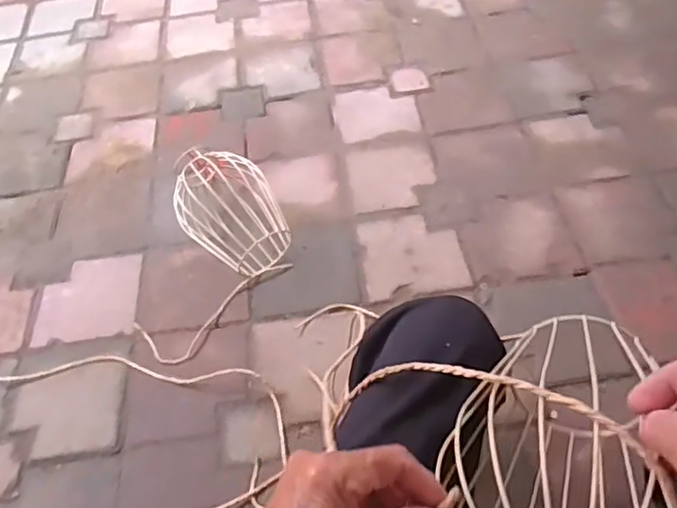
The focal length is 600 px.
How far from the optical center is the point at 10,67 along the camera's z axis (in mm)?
1658

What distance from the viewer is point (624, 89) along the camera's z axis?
1344mm

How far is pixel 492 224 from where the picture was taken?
115.9cm

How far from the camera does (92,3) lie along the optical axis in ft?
5.96

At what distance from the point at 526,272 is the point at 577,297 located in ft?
0.32

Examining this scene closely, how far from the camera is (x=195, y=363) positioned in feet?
3.34

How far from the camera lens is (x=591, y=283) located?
3.583ft

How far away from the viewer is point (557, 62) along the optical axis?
4.709 feet

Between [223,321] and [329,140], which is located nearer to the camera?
[223,321]

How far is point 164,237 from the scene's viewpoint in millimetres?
1234

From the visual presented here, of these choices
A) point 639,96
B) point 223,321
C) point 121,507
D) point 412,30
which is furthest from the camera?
point 412,30

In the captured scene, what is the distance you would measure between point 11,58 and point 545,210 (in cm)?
149.0

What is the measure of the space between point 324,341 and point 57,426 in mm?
456

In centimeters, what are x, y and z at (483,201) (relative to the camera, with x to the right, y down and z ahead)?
(28.9, -10.5, 119.8)

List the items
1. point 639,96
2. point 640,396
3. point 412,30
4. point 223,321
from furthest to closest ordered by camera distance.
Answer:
point 412,30 → point 639,96 → point 223,321 → point 640,396

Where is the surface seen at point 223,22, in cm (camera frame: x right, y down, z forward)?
(-32.2, -64.8, 167.9)

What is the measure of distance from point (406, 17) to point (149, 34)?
2.361 feet

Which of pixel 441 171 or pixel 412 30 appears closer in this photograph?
pixel 441 171

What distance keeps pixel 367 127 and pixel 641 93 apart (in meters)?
0.61

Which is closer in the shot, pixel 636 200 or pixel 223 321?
pixel 223 321

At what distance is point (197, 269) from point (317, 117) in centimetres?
48.5

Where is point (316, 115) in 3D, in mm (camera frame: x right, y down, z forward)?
(-53, -327, 1415)

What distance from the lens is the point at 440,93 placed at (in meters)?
1.43
